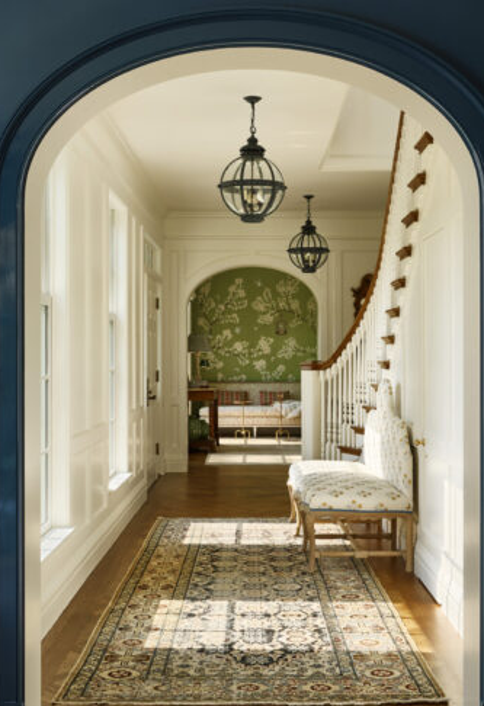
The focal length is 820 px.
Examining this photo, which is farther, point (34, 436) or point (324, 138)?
point (324, 138)

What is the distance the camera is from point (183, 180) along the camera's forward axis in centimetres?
826

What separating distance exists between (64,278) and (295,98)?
216 cm

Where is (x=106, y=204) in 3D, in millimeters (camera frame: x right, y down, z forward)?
(-983, -1084, 5955)

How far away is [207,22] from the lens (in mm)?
2853

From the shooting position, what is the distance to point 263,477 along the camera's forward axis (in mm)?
9346

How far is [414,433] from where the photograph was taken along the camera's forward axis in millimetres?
5237

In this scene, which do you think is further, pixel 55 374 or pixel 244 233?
pixel 244 233

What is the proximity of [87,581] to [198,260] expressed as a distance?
5504 millimetres

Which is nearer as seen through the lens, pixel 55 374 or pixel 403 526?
pixel 55 374

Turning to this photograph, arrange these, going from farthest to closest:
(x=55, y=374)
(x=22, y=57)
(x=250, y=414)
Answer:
(x=250, y=414) → (x=55, y=374) → (x=22, y=57)

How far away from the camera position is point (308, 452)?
7.92 m

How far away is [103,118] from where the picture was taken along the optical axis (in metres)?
5.76

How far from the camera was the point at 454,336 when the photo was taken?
434cm

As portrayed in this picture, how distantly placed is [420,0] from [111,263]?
435 centimetres

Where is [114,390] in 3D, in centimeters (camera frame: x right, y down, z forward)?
(-108, 31, 689)

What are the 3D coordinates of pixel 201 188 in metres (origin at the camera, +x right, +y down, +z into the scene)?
(-0.43, -1.74, 8.61)

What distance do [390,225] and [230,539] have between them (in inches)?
104

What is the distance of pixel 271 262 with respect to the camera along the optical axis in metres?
9.93

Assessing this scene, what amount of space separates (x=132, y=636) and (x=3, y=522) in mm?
1493

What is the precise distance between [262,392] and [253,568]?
31.3ft

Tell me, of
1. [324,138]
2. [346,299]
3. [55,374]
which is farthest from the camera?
[346,299]

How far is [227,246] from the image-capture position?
390 inches
